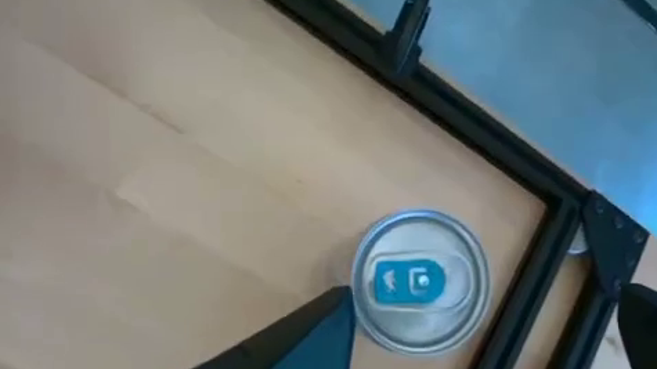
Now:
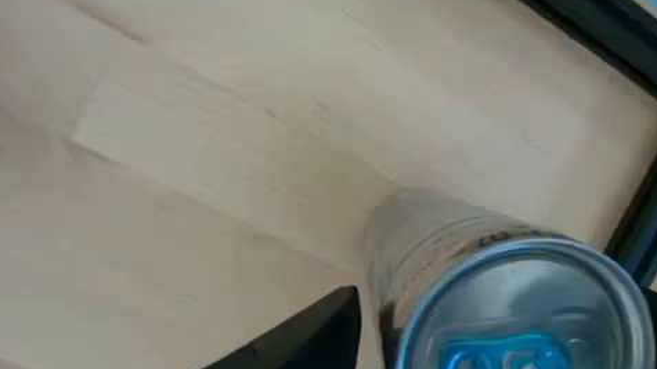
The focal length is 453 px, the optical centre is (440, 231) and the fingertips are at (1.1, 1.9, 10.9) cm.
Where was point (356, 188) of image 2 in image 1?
[315, 238]
